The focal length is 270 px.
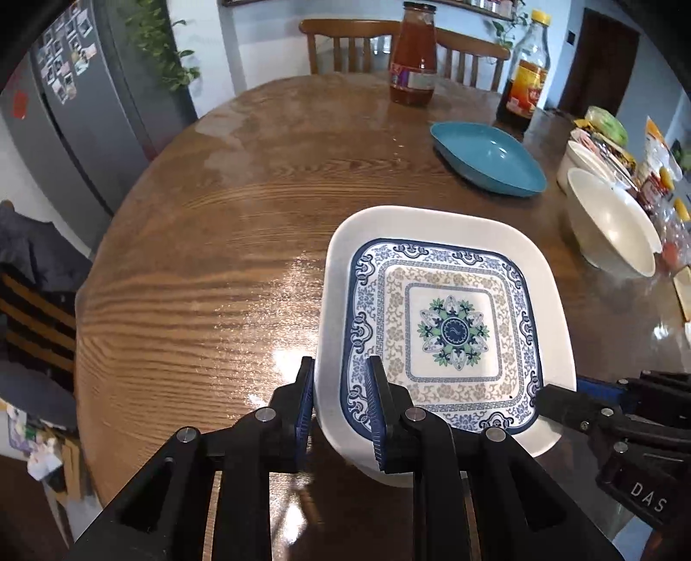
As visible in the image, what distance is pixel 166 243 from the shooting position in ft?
0.659

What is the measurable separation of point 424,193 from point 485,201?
0.064 m

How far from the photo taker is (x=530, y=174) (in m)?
0.226

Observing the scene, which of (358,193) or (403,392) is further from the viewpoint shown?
(358,193)

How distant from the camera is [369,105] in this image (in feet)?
1.069

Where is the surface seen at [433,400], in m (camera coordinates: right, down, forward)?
(0.043, 0.050, 0.113)

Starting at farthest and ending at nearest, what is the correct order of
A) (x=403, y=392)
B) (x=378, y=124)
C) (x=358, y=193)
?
(x=378, y=124) > (x=358, y=193) > (x=403, y=392)

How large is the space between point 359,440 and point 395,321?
0.060 metres

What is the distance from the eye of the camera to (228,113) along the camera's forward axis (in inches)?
13.38

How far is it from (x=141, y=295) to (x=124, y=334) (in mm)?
36

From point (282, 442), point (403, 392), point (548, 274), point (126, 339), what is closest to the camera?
point (282, 442)

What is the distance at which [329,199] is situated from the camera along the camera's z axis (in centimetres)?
21.7

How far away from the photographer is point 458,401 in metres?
0.113

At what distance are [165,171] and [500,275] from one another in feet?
1.255

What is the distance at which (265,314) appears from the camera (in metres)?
0.168

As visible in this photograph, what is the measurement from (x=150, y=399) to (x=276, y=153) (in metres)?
0.265

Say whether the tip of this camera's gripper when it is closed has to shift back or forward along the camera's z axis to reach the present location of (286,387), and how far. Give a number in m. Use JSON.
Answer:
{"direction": "back", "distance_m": 0.041}

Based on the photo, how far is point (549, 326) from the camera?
12.2 cm

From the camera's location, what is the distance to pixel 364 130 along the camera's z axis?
281 millimetres

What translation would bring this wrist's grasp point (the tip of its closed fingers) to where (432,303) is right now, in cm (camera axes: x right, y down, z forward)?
(4.8, -3.0, 0.6)

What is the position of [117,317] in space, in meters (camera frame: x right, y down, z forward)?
(-0.192, 0.020, 0.166)

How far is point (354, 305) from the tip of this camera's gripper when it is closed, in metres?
0.030

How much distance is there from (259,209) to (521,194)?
0.817 ft

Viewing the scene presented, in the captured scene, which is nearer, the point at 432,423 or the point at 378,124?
the point at 432,423

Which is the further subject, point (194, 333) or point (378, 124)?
point (378, 124)

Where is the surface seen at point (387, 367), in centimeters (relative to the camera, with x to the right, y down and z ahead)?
(2.1, 3.4, 12.0)

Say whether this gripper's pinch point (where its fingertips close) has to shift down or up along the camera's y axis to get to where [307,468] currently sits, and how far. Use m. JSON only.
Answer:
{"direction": "down", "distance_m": 0.061}
